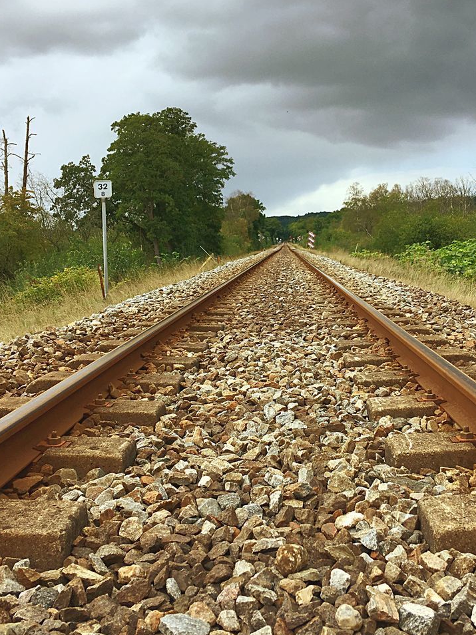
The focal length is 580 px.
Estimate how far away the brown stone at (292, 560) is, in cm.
198.0
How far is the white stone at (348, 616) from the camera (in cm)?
166.0
